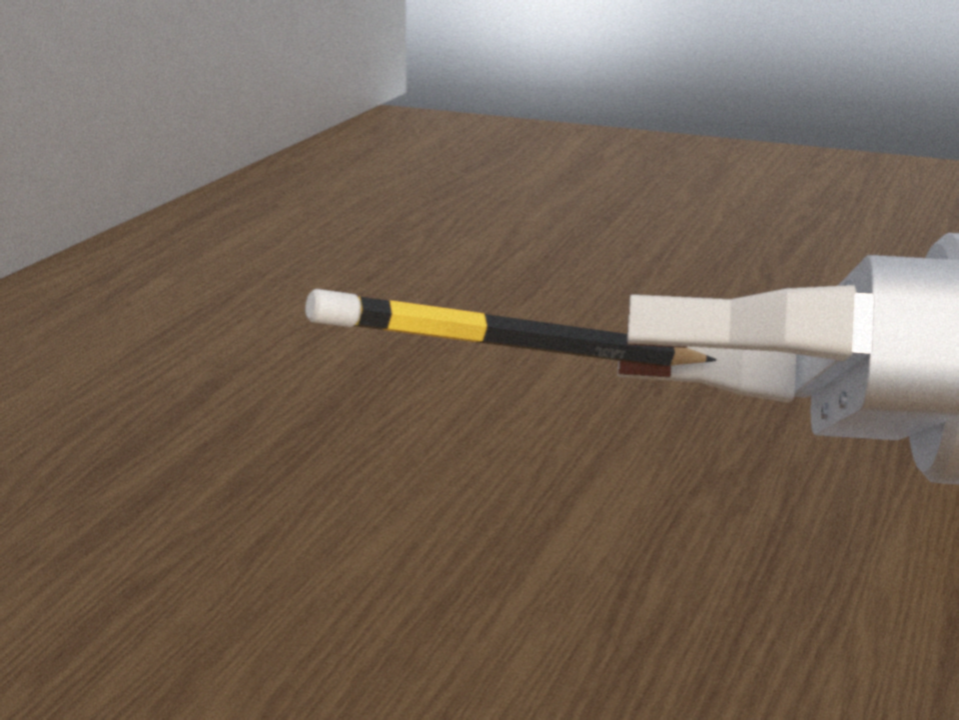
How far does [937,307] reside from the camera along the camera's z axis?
46.2 cm

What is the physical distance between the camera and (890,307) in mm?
463

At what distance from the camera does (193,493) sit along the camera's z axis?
2737 mm

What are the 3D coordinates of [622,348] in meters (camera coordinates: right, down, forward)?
(0.043, -0.003, 0.533)

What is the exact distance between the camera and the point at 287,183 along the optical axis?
4405 mm

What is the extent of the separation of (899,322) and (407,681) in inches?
72.08

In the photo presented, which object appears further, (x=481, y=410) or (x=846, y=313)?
(x=481, y=410)

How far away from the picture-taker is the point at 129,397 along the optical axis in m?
3.094

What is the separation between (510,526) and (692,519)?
0.275 meters

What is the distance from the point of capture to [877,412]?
47.4 centimetres

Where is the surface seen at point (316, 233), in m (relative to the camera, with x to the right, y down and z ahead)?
(-0.368, -0.284, 4.016)

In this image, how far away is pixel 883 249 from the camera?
396.7 cm

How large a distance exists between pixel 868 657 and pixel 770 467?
1.944 ft

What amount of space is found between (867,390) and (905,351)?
0.046 feet

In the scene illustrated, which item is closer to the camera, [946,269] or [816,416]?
[946,269]

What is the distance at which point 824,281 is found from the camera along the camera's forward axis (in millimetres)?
3749

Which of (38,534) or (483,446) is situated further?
(483,446)
